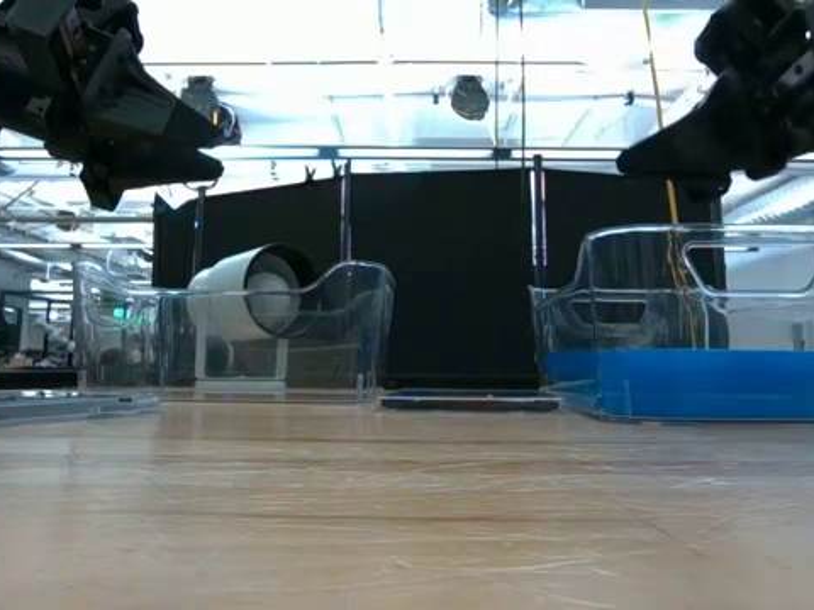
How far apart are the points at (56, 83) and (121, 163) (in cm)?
9.1
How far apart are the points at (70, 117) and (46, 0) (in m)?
0.08
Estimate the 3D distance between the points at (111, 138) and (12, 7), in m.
0.12
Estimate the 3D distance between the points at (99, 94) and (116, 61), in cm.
2.3
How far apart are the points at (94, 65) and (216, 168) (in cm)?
9.5
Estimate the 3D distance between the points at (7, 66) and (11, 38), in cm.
7.4
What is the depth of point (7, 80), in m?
0.31
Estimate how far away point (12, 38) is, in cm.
25.4
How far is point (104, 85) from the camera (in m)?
0.31
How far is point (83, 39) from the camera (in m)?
0.30
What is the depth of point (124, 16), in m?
0.36
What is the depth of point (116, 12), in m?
0.35
